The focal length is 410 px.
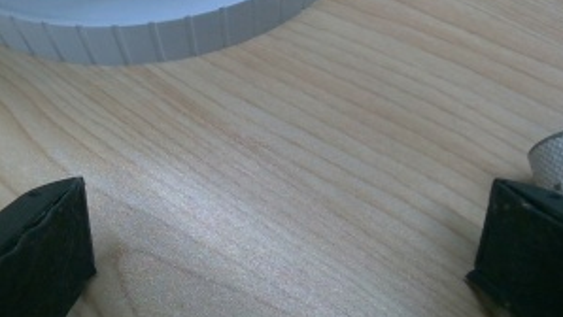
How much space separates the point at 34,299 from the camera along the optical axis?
0.063 m

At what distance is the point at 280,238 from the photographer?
99 millimetres

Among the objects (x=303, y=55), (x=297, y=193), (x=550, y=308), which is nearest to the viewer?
(x=550, y=308)

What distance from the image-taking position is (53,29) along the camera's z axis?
111 millimetres

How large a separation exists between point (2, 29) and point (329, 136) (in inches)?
3.96

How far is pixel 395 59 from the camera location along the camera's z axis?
0.423ft

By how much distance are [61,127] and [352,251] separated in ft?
0.278

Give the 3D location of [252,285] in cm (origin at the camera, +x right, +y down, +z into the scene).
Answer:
(-0.7, 2.9, 9.3)

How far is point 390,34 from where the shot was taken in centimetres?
13.4

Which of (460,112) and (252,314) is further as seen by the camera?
(460,112)

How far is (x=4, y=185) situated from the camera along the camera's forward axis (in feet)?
0.329

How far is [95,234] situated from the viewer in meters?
0.096

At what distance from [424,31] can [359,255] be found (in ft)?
0.257

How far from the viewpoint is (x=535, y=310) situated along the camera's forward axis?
75 millimetres

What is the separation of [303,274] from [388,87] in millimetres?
61

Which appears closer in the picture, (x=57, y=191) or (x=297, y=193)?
(x=57, y=191)

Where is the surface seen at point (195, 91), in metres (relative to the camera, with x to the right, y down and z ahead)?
(-0.025, -0.019, 0.118)

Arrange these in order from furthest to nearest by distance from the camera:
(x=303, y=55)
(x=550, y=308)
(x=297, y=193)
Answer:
(x=303, y=55) → (x=297, y=193) → (x=550, y=308)

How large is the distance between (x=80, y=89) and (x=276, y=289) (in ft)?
0.263

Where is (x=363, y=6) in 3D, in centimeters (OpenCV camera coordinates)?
(2.7, -5.0, 13.9)

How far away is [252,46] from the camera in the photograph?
12.8 cm

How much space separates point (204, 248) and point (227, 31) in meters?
0.065

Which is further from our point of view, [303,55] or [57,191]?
[303,55]
